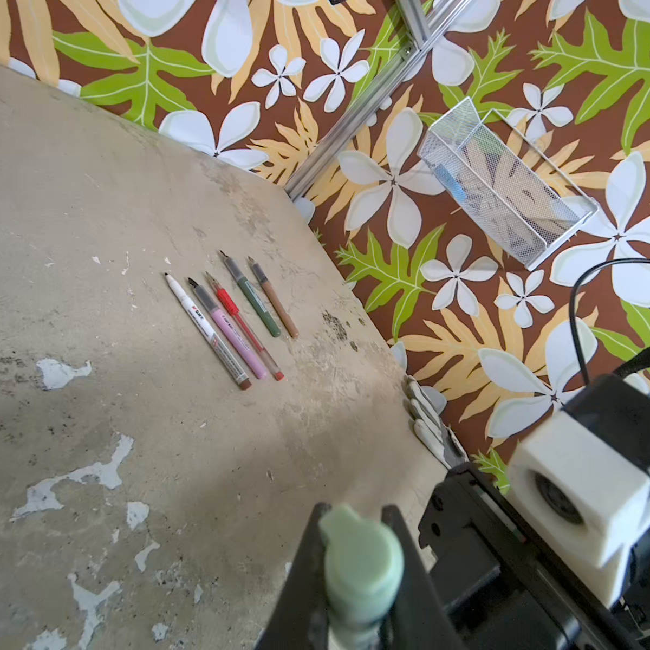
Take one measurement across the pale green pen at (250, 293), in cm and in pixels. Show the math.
True size ≈ 12.3 cm
Endpoints: (221, 250), (279, 335)
Size in the image = √((279 - 221)² + (335 - 250)²) = 103 px
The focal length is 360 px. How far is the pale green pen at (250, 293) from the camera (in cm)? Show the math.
Depth = focal length · true size / size in the image = 360 · 12.3 / 103 = 43.0 cm
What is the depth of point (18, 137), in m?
0.318
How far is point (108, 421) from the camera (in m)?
0.238
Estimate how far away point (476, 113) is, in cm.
64.8
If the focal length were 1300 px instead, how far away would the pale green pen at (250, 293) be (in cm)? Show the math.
Depth = focal length · true size / size in the image = 1300 · 12.3 / 103 = 155.2 cm
